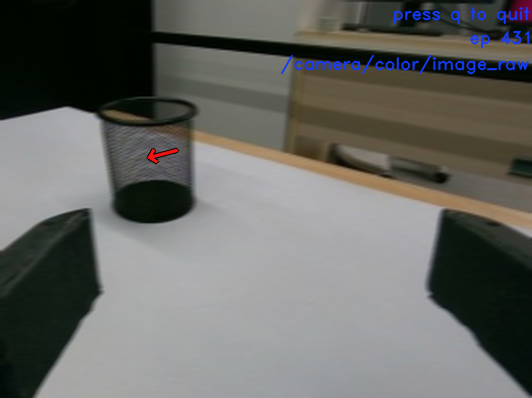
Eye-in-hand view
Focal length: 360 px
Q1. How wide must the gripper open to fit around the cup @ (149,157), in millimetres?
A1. roughly 75 millimeters

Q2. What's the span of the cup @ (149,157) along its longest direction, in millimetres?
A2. roughly 125 millimeters

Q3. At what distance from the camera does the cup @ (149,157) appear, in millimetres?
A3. roughly 307 millimeters

